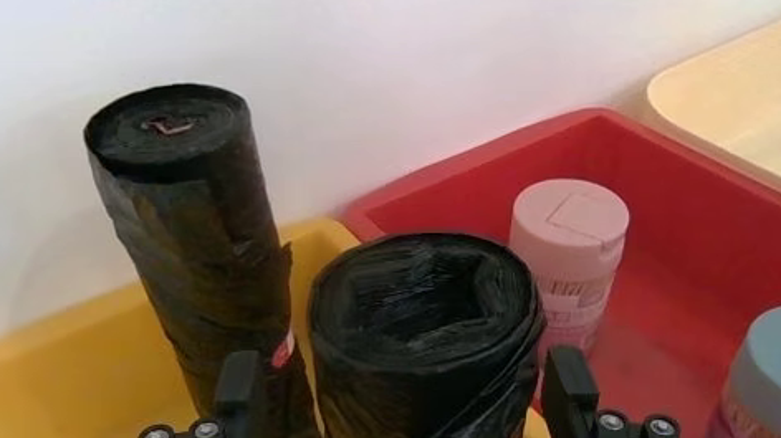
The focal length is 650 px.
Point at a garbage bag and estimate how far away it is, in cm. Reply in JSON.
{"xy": [429, 313], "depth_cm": 13.8}
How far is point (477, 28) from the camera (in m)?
0.313
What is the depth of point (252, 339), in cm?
22.1
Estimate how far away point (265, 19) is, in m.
0.244
